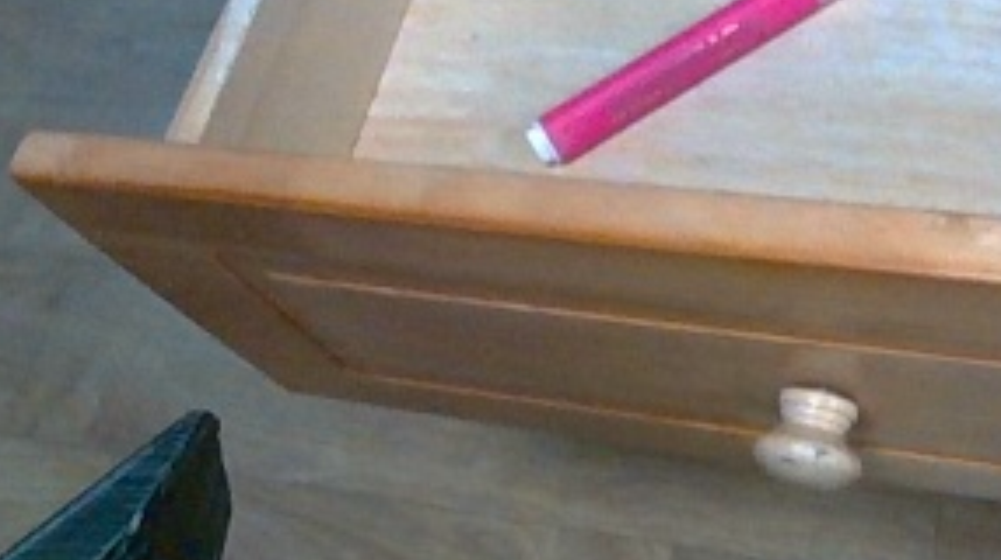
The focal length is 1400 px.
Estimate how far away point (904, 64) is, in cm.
39.9
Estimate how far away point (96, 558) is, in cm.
8.0
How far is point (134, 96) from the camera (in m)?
0.88
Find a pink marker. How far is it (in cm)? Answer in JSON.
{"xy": [715, 36], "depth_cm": 40.7}
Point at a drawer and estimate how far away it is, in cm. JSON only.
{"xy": [936, 264], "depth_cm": 25.5}
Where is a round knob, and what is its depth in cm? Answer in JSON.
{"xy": [813, 435], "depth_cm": 31.3}
